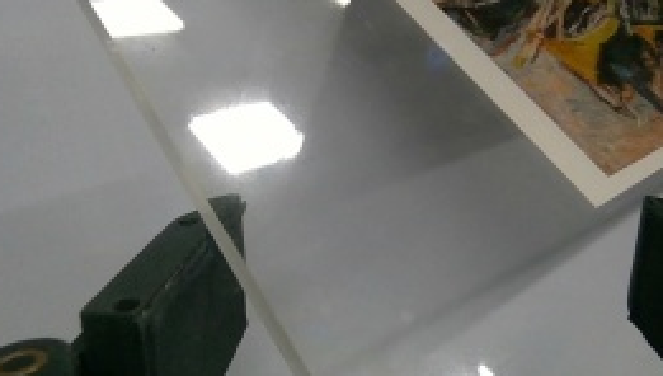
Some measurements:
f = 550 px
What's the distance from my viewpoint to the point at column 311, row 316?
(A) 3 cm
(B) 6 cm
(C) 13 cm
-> C
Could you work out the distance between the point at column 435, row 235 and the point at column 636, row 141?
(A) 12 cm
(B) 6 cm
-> B
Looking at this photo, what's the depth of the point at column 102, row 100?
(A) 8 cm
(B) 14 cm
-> B
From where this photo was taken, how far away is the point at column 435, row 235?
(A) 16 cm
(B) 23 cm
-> A
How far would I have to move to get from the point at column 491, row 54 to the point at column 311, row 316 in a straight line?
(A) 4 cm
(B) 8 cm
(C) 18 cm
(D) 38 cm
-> B
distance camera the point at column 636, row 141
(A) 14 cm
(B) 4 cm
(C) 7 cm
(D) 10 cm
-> A
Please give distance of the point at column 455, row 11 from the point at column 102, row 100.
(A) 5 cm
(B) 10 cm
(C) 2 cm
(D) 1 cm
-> B
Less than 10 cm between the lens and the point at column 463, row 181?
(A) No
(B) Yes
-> A
